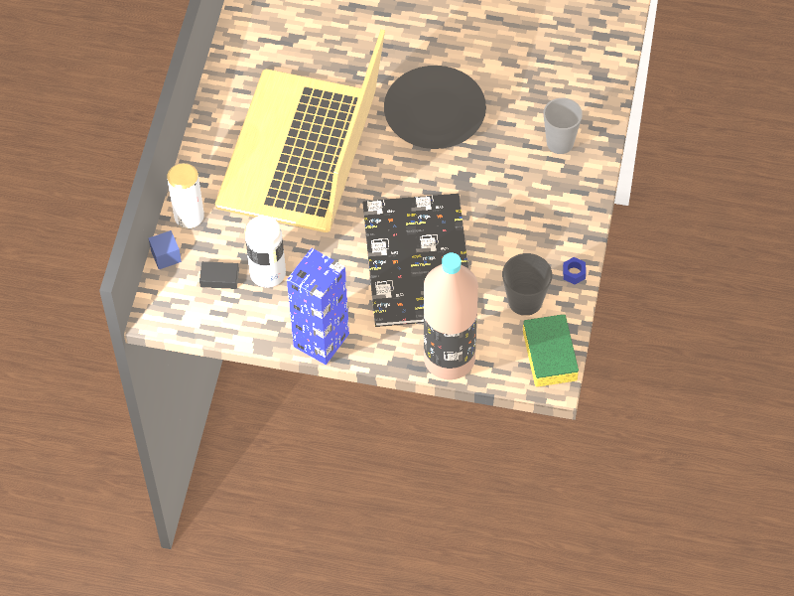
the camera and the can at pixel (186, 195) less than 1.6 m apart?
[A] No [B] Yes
[A] No
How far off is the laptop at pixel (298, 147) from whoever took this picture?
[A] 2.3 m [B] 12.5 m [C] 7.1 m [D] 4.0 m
[D] 4.0 m
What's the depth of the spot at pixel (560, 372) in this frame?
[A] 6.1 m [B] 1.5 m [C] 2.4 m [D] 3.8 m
[D] 3.8 m
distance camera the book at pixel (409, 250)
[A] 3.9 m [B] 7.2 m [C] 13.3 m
[A] 3.9 m
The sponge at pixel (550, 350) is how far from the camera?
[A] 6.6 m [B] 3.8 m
[B] 3.8 m
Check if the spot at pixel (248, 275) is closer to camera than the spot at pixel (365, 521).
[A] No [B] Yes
[B] Yes
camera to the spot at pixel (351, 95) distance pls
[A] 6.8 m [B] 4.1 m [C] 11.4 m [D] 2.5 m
[B] 4.1 m
